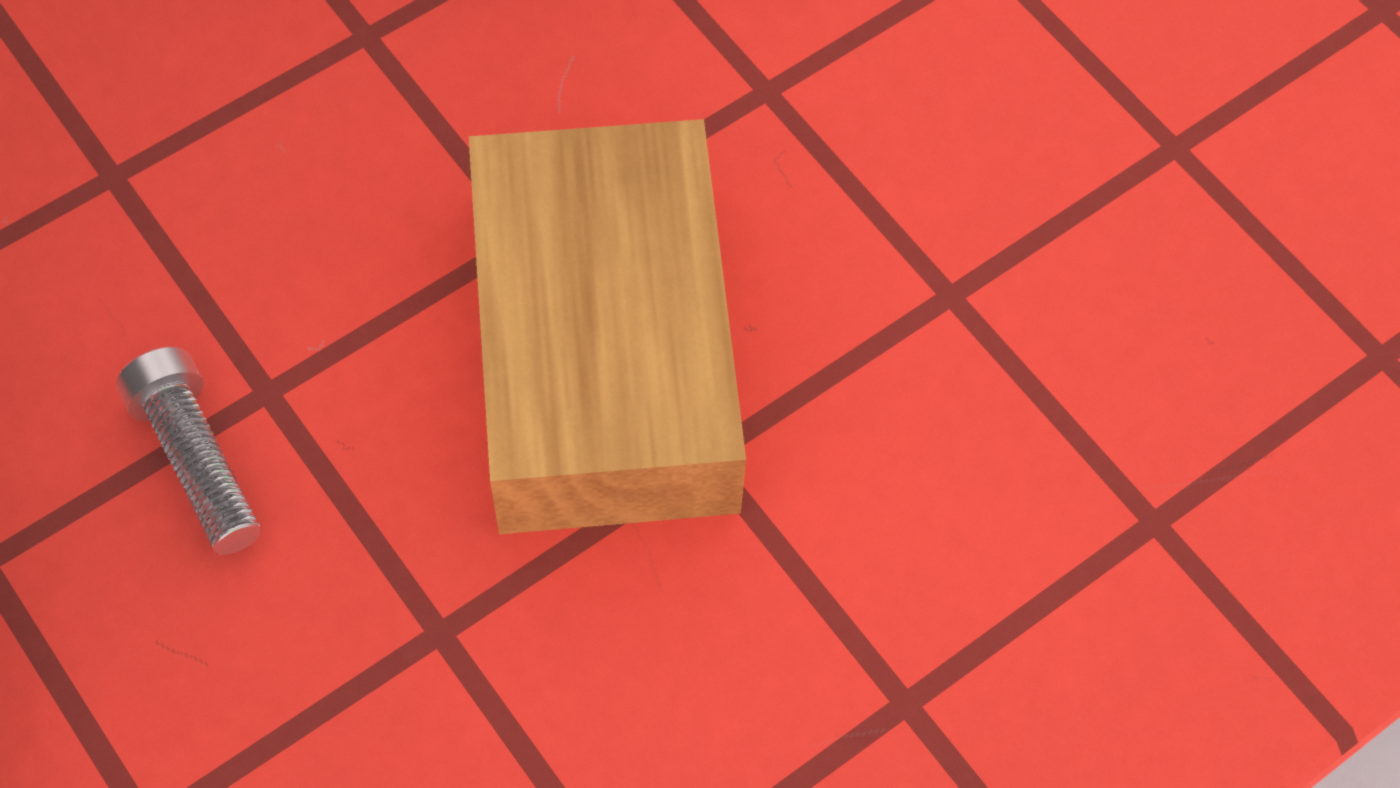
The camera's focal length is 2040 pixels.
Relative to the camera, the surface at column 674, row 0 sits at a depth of 36 cm.
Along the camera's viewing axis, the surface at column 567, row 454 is 30 cm out.
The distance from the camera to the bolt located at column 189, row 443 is 31 cm.
